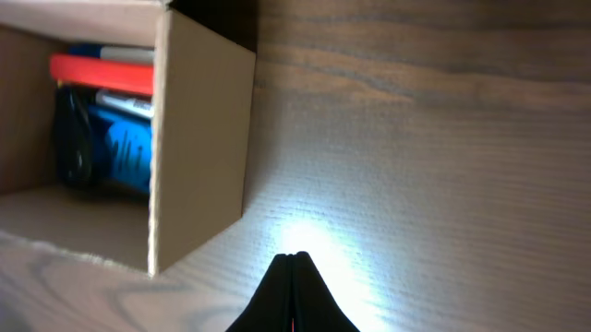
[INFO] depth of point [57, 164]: 246 millimeters
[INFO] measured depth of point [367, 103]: 208 millimeters
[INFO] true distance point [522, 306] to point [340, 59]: 206 millimeters
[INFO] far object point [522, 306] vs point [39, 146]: point [39, 146]
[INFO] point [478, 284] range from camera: 203 millimeters
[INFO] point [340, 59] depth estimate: 209 millimeters
